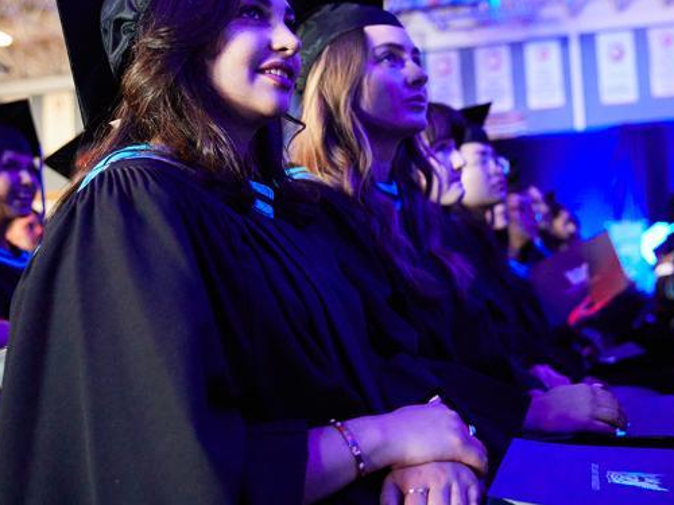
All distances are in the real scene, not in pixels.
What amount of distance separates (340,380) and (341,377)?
2 centimetres

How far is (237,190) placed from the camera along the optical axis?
150cm

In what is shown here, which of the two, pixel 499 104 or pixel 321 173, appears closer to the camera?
pixel 321 173

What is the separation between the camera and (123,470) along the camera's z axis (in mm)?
1136

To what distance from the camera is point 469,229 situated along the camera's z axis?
3954 millimetres

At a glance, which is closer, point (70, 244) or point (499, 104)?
point (70, 244)

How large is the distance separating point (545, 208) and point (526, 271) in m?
3.66

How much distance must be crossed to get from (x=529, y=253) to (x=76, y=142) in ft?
14.1

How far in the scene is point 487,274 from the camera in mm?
3684

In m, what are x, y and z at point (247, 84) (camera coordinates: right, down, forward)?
(-0.17, -0.32, 1.56)

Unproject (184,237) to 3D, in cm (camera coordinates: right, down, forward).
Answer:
(-23, -2, 124)

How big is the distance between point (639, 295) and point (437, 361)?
506 cm

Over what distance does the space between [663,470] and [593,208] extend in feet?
36.2

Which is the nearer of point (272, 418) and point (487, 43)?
point (272, 418)

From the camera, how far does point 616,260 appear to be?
4124 mm

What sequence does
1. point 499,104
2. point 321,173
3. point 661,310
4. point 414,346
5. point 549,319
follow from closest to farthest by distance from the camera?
point 414,346 → point 321,173 → point 549,319 → point 661,310 → point 499,104

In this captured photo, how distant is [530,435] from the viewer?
6.08ft

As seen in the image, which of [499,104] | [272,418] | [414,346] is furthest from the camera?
[499,104]

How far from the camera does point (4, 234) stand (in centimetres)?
399

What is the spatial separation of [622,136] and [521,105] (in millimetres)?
1514

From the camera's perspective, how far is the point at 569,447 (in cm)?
137

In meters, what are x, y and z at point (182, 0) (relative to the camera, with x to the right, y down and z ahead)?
(-0.28, -0.47, 1.52)

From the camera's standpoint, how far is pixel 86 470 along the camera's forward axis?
1175mm
